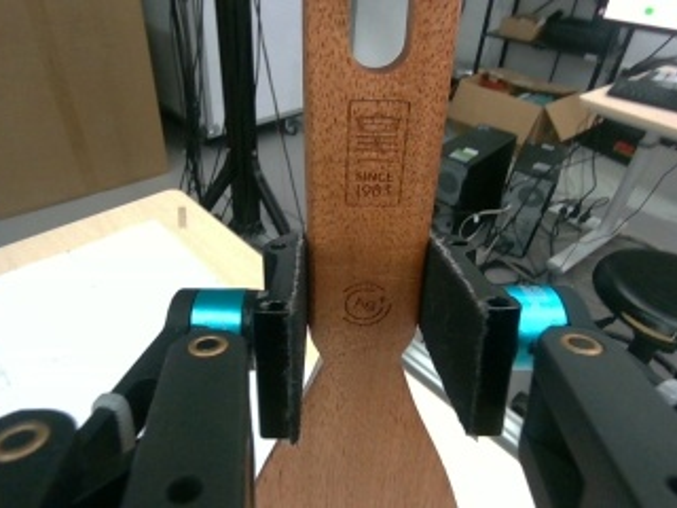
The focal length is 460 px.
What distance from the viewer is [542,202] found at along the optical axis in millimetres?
1651

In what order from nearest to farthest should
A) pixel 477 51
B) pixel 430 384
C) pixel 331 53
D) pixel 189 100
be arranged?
pixel 331 53 → pixel 430 384 → pixel 189 100 → pixel 477 51

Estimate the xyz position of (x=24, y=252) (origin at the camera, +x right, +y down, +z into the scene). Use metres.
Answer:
(-0.463, -0.002, 0.653)

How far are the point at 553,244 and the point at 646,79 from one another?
0.674 metres

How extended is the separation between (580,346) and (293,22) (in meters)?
2.476

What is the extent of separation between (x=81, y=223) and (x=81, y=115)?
1291mm

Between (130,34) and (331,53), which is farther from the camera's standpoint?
(130,34)

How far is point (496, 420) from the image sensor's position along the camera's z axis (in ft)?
0.257

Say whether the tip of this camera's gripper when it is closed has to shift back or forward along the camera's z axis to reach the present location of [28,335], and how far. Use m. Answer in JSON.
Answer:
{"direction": "forward", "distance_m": 0.407}

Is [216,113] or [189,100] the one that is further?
[216,113]

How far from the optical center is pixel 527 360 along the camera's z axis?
0.253ft

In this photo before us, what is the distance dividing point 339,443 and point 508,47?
3315 mm

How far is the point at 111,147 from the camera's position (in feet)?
6.178

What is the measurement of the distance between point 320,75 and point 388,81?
0.040 ft

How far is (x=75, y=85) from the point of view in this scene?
5.542ft

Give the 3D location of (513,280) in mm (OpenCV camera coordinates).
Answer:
(632, 96, 1702)

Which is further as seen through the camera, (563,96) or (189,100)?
(563,96)

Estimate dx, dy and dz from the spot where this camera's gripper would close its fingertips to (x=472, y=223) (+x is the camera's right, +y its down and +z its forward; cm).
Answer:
(49.2, -12.0, 161.6)

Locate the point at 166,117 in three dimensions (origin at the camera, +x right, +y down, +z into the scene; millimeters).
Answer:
(-927, -733, 2422)

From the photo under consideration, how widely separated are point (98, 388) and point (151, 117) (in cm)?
172.4

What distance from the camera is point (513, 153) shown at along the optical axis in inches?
70.51

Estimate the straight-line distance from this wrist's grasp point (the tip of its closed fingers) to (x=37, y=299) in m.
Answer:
0.602

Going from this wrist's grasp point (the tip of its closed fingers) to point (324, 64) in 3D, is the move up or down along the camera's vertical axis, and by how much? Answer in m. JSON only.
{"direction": "up", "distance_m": 0.040}

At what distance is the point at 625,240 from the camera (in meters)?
1.891

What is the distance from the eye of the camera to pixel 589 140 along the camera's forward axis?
265.1 cm

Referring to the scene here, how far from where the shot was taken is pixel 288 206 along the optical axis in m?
1.980

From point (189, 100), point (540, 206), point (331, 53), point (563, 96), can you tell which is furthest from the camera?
point (563, 96)
